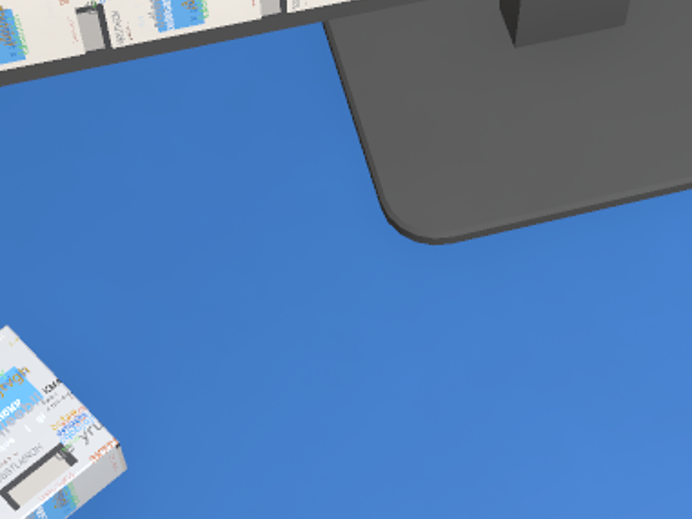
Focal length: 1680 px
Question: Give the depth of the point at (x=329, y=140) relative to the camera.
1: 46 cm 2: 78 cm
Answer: 2: 78 cm

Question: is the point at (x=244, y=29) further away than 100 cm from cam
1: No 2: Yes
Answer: 1: No

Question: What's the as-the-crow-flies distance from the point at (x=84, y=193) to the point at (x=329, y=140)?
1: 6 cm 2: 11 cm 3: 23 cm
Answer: 2: 11 cm

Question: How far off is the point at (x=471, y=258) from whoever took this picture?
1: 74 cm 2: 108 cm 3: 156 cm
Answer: 1: 74 cm

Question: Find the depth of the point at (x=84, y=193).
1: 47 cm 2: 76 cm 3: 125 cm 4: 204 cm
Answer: 2: 76 cm

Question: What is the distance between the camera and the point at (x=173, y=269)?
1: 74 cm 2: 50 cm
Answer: 1: 74 cm

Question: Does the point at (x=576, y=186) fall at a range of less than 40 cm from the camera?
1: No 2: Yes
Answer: 1: No

